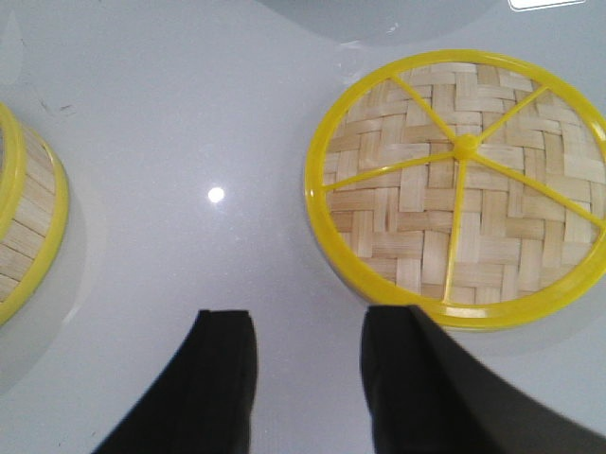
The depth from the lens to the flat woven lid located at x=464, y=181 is 308mm.
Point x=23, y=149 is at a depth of 341mm.
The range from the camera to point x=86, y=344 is 332mm.
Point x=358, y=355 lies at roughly 307mm from the camera.
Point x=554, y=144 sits 321mm from the camera.
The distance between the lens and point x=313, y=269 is 336mm.
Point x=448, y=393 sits 75mm from the camera.
